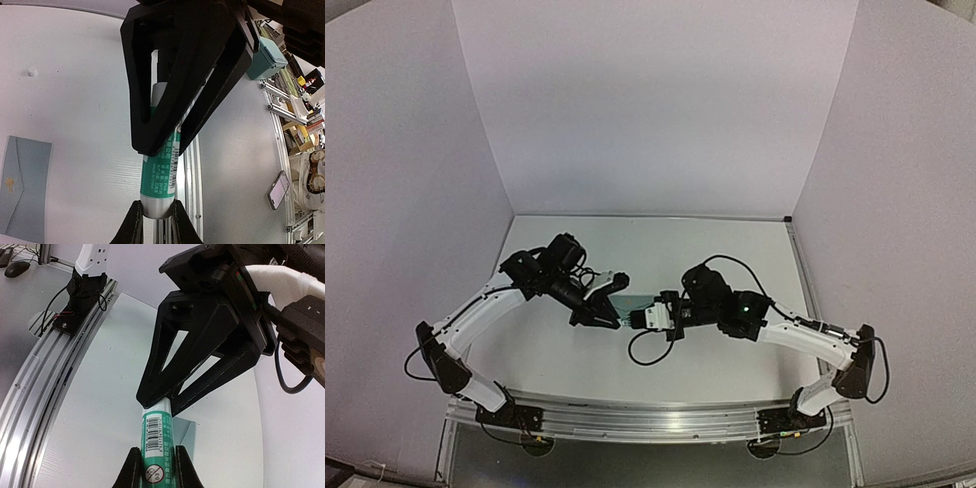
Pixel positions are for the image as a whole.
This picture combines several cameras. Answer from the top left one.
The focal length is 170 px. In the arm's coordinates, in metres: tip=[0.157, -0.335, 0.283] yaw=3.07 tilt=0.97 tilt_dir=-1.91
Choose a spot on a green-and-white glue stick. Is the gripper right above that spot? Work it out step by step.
Green-and-white glue stick: pixel (160, 178)
Going straight down, the gripper lands at: (157, 208)
Offset right in the picture: about -0.005 m
Offset up in the picture: about 0.017 m
Picture right, in the arm's axes = (cos(yaw), sin(yaw)) = (cos(3.07), sin(3.07)) = (-0.997, 0.072)
Picture up, in the arm's axes = (-sin(yaw), cos(yaw)) = (-0.072, -0.997)
Move = offset right * picture right + offset up * picture up = -0.005 * (-0.997, 0.072) + 0.017 * (-0.072, -0.997) = (0.004, -0.017) m
New position = tip + move = (0.157, -0.335) + (0.004, -0.017) = (0.161, -0.352) m
Distance to move = sqrt(0.004^2 + (-0.017)^2) = 0.017 m
Lined up (within 0.02 m)? 0.017 < 0.02, so yes
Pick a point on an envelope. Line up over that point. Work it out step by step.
Envelope: pixel (25, 188)
Going straight down, the gripper lands at: (157, 208)
Offset right in the picture: about -0.184 m
Offset up in the picture: about 0.000 m
Picture right, in the arm's axes = (cos(yaw), sin(yaw)) = (cos(3.07), sin(3.07)) = (-0.997, 0.072)
Picture up, in the arm's axes = (-sin(yaw), cos(yaw)) = (-0.072, -0.997)
Move = offset right * picture right + offset up * picture up = -0.184 * (-0.997, 0.072) + 0.000 * (-0.072, -0.997) = (0.183, -0.013) m
New position = tip + move = (0.157, -0.335) + (0.183, -0.013) = (0.340, -0.348) m
Distance to move = sqrt(0.183^2 + (-0.013)^2) = 0.183 m
Lined up before the move (within 0.02 m)? 0.183 >= 0.02, so no
